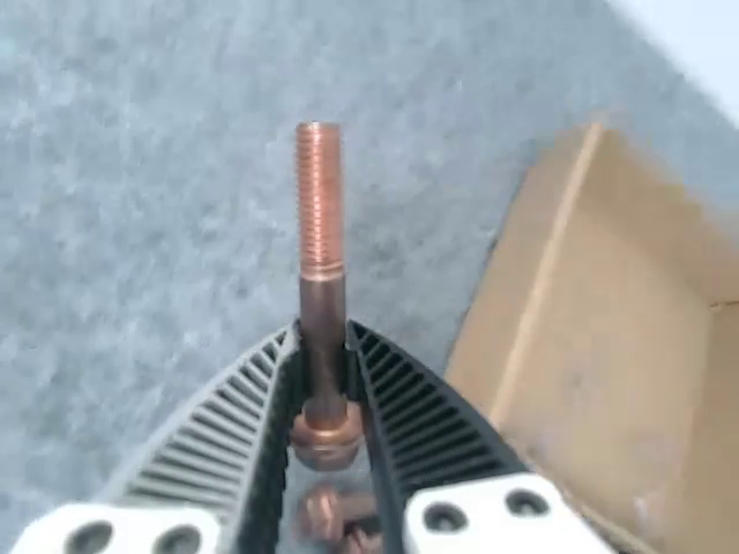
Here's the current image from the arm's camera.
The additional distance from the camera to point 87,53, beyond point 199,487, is 10.5cm.
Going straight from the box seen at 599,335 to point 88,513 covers 22.7cm.
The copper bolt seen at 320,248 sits 10.7cm from the camera.
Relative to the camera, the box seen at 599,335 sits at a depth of 24.5cm.
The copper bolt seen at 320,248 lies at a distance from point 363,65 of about 15.5cm.
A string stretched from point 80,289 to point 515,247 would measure 16.1cm.
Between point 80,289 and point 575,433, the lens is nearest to point 80,289.
